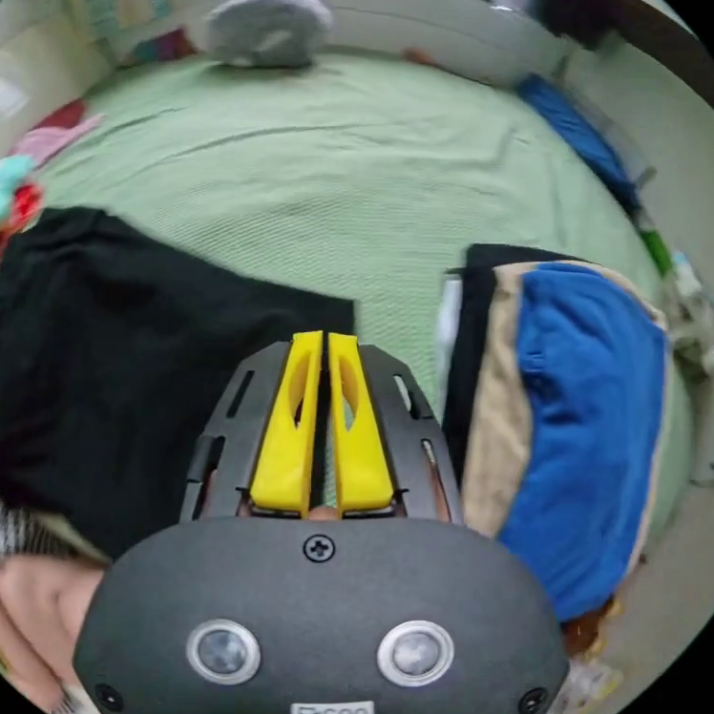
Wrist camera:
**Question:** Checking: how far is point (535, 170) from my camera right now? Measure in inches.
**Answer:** 15.6in

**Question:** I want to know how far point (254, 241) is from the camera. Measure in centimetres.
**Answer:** 25.9cm

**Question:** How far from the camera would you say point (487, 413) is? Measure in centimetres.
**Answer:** 15.9cm

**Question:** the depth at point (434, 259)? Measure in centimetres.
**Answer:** 27.7cm

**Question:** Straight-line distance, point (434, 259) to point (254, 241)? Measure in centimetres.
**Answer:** 19.9cm

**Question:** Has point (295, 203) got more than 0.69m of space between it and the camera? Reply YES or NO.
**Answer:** NO

